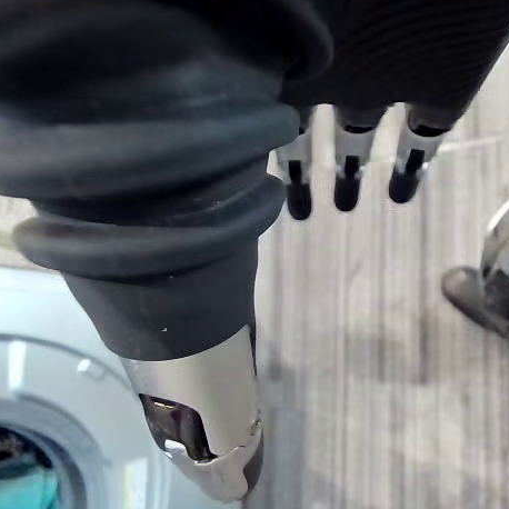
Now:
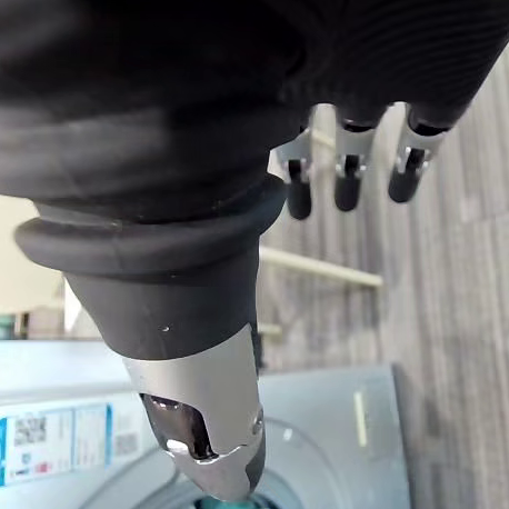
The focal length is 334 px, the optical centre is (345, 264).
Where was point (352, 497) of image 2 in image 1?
hidden
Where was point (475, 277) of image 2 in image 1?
[329, 226]
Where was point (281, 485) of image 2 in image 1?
[71, 423]
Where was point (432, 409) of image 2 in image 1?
[277, 354]
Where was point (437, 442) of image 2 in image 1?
[277, 385]
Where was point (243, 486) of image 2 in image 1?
on the gripper
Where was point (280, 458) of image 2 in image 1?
[70, 395]
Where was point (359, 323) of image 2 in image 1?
hidden
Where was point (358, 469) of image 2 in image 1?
hidden
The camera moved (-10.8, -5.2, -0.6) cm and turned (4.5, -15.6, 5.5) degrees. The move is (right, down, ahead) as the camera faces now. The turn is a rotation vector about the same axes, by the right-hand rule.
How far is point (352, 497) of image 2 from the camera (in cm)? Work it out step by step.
Same point in image 1: hidden, so can't triangulate
Depth: about 54.8 cm
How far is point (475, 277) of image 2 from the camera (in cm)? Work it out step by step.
Same point in image 1: (329, 226)
Lens distortion: small
With the camera's turn undone = (329, 226) rotated by (-4.5, 15.6, -5.5) degrees = (419, 249)
Parallax in x = 419 - 475 = -56 px
Pixels from centre = 419 - 345 = 74 px
Depth = (focal length * move right - pixels from centre * move ahead) / parallax = (334 * (-10.8) - 74 * (-0.6)) / (-56) = (-3607.2 - (-44.4)) / (-56) = -3562.8 / (-56) = 63.6 cm
